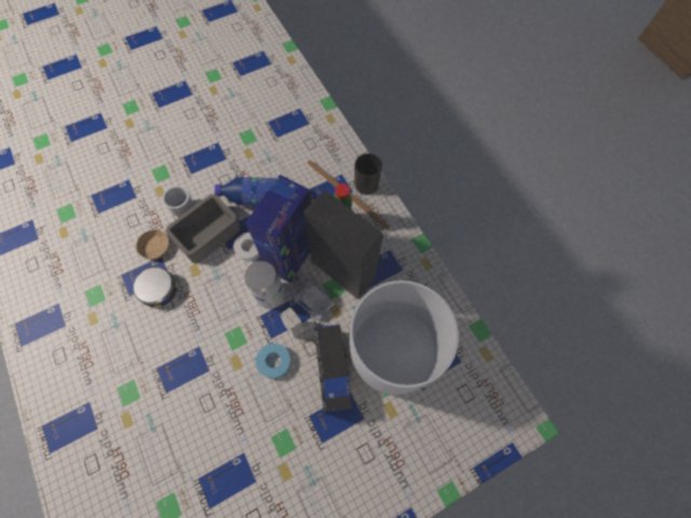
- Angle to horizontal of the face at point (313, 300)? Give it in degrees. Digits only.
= 0
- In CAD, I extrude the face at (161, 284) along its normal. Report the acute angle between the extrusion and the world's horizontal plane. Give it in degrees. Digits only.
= 90
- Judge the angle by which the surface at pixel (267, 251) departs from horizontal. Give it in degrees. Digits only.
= 90
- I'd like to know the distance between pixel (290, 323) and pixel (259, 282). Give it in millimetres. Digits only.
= 101
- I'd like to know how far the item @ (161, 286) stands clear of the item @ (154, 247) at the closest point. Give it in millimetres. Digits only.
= 26
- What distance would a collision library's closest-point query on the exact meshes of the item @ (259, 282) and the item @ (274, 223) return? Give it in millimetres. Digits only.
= 11
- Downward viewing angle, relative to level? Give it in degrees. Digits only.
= 67
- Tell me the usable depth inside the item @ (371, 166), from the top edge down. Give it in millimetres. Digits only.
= 78
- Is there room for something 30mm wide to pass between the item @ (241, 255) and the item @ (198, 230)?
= No
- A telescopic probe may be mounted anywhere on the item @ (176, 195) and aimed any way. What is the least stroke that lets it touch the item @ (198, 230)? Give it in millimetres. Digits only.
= 14
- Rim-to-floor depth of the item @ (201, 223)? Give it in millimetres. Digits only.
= 44
